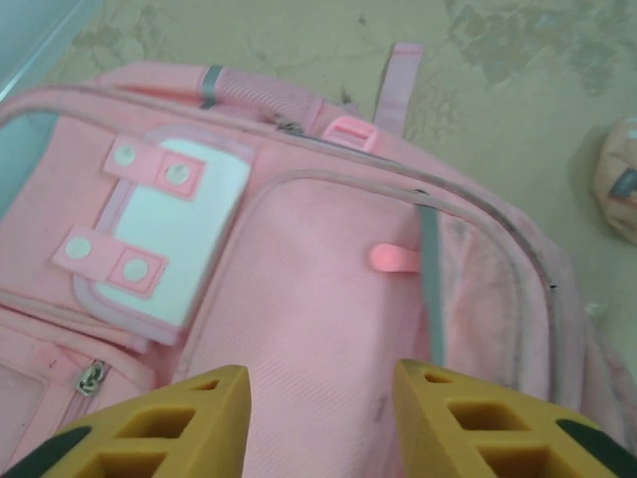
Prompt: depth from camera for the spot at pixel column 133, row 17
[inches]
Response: 14.8 inches

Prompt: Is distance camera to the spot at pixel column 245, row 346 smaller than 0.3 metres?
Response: yes

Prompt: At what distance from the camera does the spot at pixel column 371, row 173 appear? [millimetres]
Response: 217 millimetres

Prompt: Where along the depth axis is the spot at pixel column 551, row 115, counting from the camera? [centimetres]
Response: 32.4 centimetres

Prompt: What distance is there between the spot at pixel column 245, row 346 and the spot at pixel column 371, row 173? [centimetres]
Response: 11.3 centimetres

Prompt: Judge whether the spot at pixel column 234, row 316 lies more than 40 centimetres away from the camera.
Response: no

